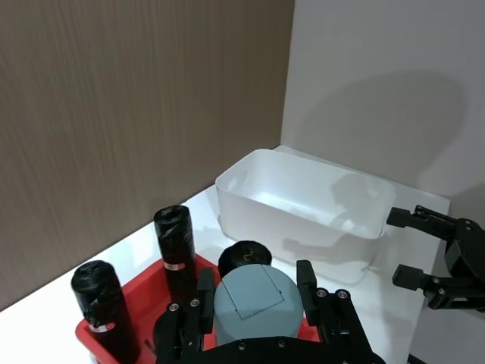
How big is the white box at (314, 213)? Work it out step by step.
Actual span ≈ 33.8 cm
Opposite edges: (216, 179), (380, 237)
Span in pixels = √((380 - 216)² + (237 - 179)²) = 174 px
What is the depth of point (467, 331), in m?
0.823
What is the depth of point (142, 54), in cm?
48.6
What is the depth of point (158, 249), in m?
0.566
